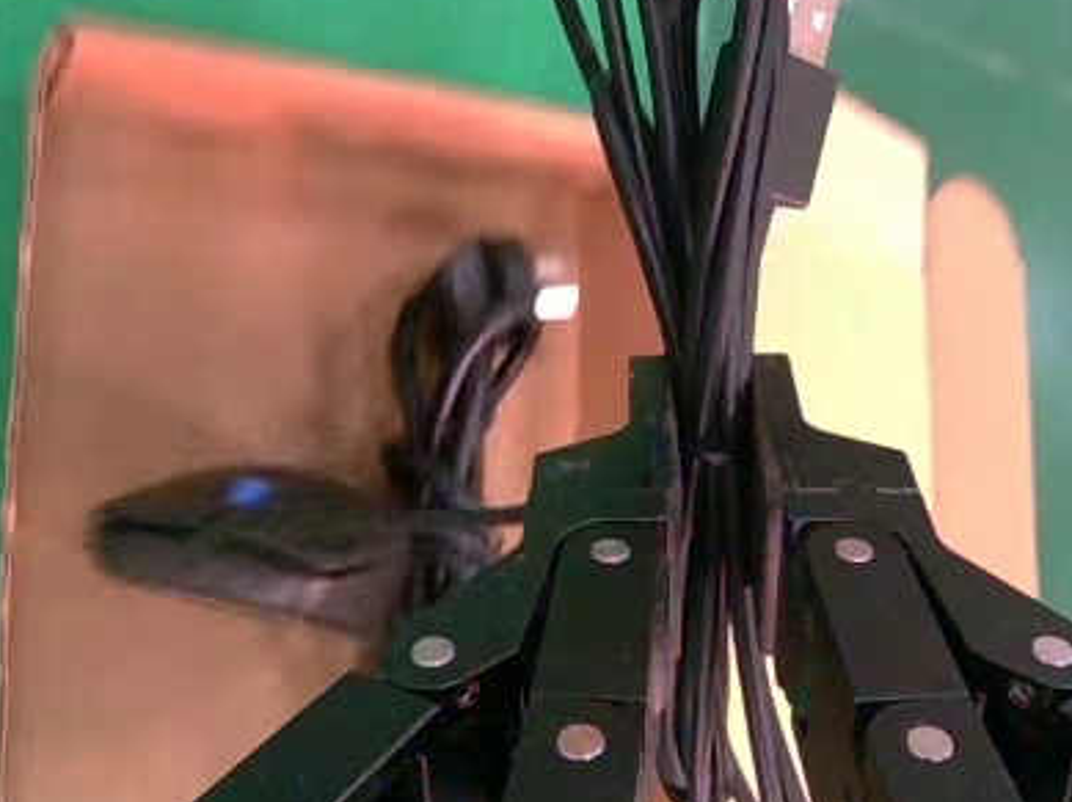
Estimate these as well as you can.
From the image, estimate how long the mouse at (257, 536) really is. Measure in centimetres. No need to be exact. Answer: Roughly 8 centimetres.
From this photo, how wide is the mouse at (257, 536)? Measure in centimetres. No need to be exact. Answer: Roughly 4 centimetres.
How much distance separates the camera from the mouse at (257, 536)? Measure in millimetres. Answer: Roughly 324 millimetres.
